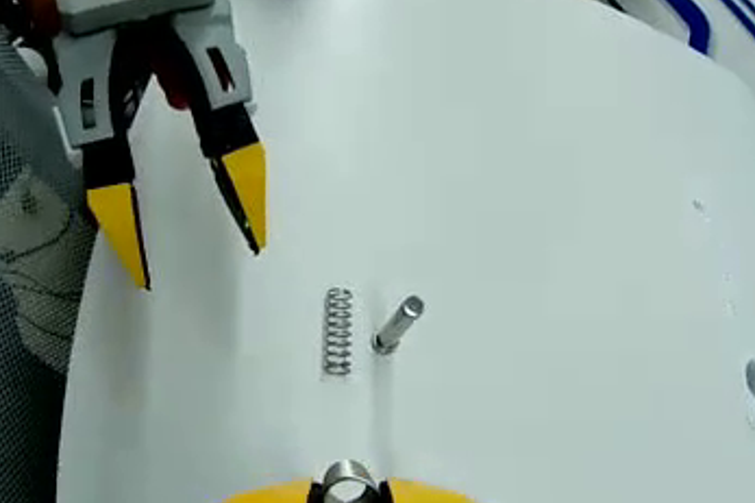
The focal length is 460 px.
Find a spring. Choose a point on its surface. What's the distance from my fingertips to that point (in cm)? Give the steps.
Where the fingertips would meet: pixel (365, 474), depth ≈ 12.5 cm
Spring: pixel (336, 299), depth ≈ 27.9 cm
Ahead = object depth − fingertip depth = 27.9 − 12.5 = 15.4 cm
Right of the fingertips ≈ -1.4 cm
Down from the fingertips ≈ -4.1 cm
Total distance = √(ahead² + right² + down²) = √(15.4² + (-1.4)² + (-4.1)²) = 16.0 cm
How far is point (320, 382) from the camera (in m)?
0.26
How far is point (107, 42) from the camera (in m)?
0.17
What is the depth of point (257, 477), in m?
0.23
